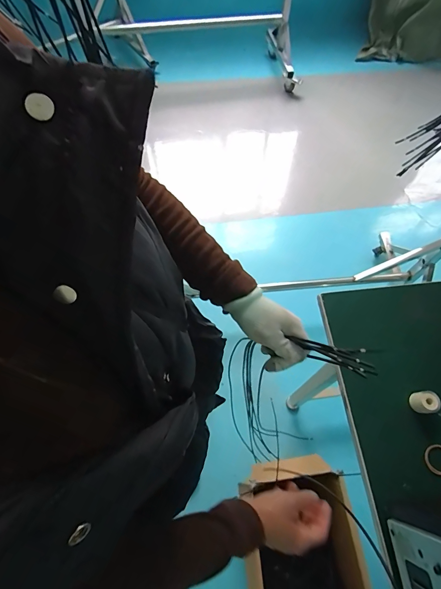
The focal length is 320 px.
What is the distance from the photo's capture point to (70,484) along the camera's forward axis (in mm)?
145

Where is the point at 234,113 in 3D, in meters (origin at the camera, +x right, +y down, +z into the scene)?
(0.088, -1.079, 1.970)

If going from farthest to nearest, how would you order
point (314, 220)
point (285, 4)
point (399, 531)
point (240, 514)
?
point (285, 4) → point (314, 220) → point (399, 531) → point (240, 514)

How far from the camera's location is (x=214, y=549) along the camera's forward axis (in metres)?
0.344

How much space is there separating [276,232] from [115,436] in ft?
5.065

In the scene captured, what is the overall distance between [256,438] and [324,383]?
0.987 feet

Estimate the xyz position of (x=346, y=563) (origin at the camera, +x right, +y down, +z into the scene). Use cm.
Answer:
(35.5, 75.4, 84.8)

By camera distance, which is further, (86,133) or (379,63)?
(379,63)

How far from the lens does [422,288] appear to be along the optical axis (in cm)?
62.8

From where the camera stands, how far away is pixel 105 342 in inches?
6.96

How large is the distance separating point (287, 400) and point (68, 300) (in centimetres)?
116.8

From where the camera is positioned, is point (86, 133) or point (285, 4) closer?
point (86, 133)

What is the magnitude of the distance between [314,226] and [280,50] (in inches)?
48.72

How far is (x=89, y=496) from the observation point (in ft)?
0.499

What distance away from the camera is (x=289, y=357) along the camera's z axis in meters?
0.386

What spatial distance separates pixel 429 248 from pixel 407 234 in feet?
1.637

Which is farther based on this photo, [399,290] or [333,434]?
[333,434]

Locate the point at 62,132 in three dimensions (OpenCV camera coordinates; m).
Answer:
(-0.064, -0.066, 0.137)

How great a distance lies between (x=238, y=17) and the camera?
207.1 centimetres

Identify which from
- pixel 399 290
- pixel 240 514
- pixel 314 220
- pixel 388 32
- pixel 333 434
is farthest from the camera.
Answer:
pixel 388 32

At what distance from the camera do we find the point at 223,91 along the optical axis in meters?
1.964

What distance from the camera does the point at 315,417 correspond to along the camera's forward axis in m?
1.151
